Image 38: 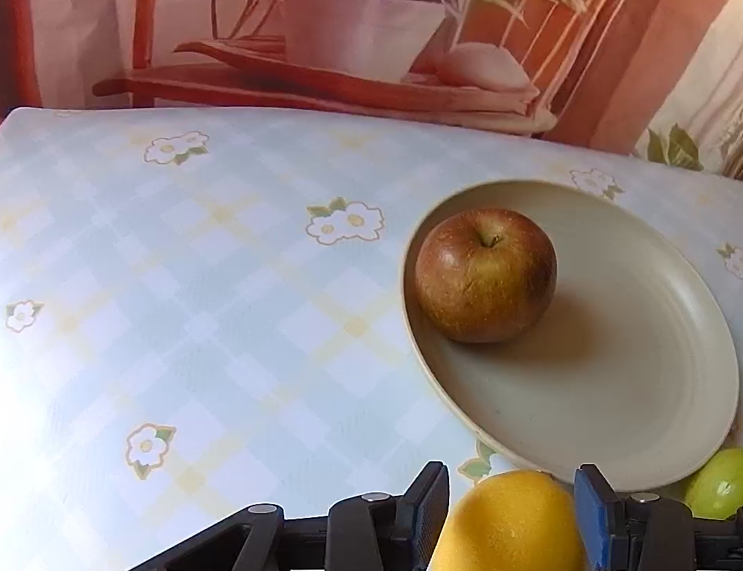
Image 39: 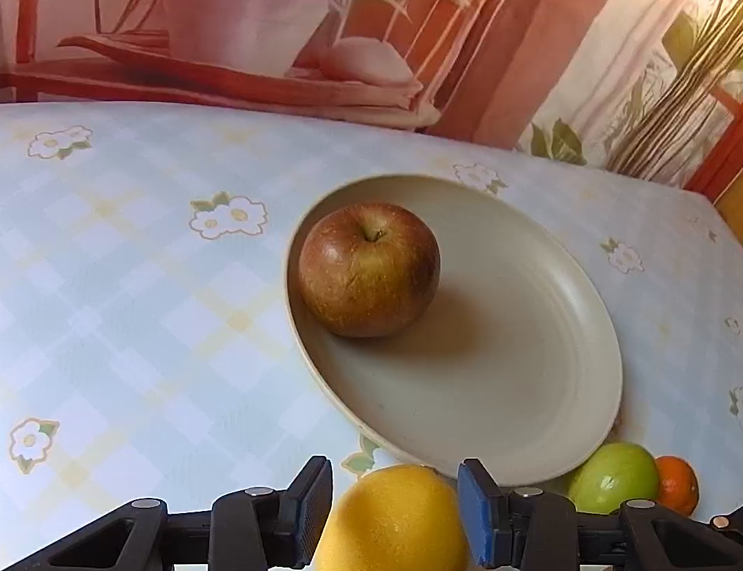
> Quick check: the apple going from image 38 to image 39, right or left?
Left.
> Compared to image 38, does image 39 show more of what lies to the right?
Yes.
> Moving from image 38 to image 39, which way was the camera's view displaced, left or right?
Right.
